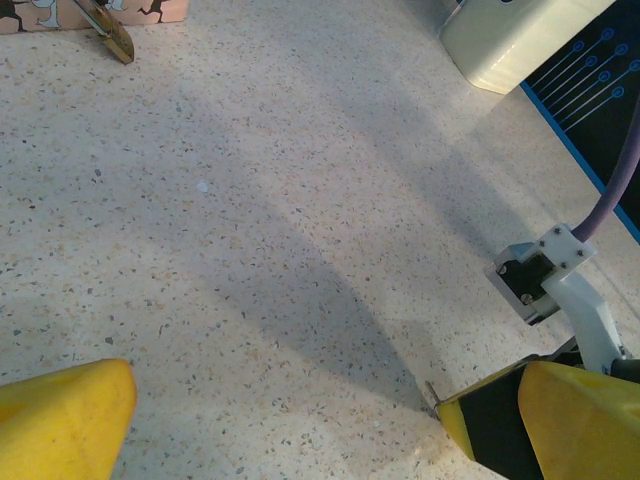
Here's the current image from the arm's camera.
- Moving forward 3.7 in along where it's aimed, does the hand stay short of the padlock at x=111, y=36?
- yes
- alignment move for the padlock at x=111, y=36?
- Needs 5.9 in to the left and 3.0 in up to point at the padlock at x=111, y=36.
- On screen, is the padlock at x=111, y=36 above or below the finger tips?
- In the image, the padlock at x=111, y=36 is above the finger tips.
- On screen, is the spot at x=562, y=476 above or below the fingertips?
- The spot at x=562, y=476 appears below the fingertips in the picture.
